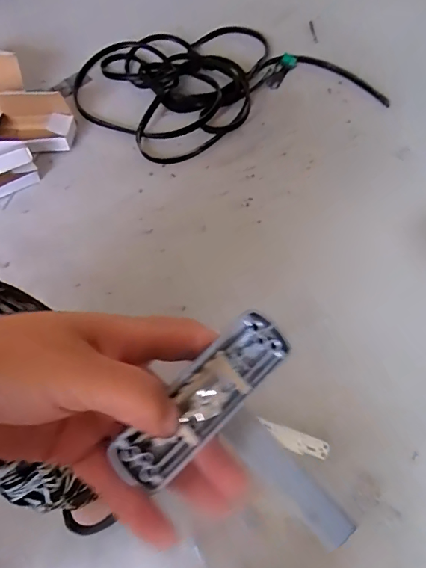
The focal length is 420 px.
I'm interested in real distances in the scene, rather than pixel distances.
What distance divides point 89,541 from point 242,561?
22.9 cm

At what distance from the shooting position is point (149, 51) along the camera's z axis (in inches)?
49.25

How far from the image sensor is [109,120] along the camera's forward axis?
1.165 m

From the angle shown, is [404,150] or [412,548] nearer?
[412,548]

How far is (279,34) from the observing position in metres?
1.352

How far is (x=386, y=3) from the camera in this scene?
1.444m

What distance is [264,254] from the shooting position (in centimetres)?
91.8

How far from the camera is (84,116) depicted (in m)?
1.163

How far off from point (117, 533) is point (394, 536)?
0.409m

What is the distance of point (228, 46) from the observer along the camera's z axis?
51.25 inches

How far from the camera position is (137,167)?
1.019 meters

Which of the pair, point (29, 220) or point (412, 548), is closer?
point (412, 548)

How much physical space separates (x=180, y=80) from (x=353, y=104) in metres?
0.493

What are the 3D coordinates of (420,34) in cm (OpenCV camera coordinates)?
(69.8, -83.9, 141.6)

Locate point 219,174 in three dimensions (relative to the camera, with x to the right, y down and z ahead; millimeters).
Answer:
(16, -267, 1027)

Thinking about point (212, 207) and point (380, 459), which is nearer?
point (380, 459)

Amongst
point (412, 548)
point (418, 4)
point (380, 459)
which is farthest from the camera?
point (418, 4)

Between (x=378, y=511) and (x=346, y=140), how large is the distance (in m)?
0.856

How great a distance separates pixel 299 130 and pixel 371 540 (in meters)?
0.934

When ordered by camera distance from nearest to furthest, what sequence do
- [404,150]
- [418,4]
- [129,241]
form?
[129,241]
[404,150]
[418,4]

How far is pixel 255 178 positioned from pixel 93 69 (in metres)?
0.664

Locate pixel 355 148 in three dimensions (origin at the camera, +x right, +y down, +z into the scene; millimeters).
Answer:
(364, -347, 1076)

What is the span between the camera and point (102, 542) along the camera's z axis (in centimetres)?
62.8
